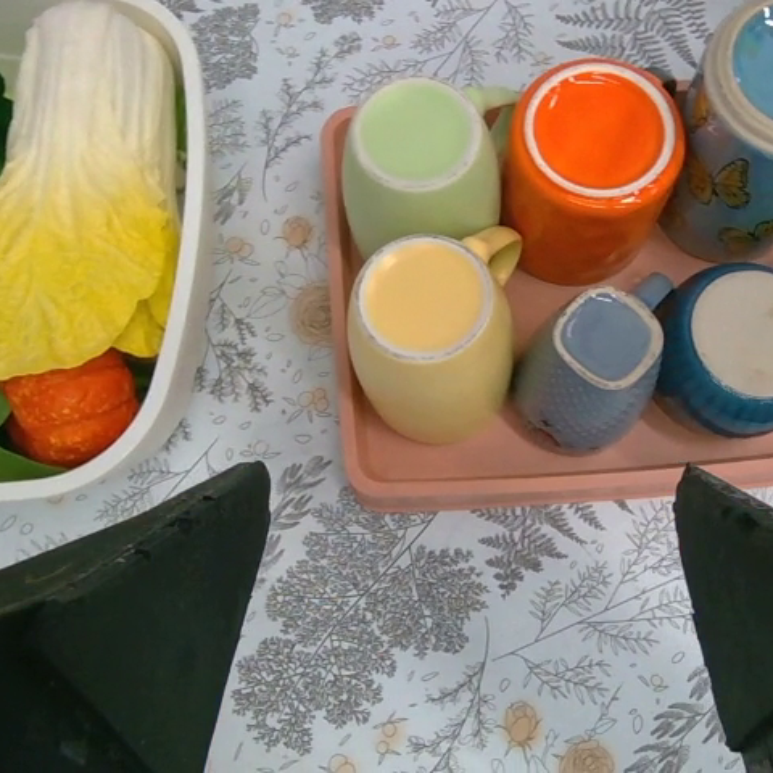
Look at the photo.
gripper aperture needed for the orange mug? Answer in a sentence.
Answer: The orange mug has a width of 0.077 metres.
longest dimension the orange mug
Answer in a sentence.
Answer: The object referred to as the orange mug is roughly 0.113 metres long.
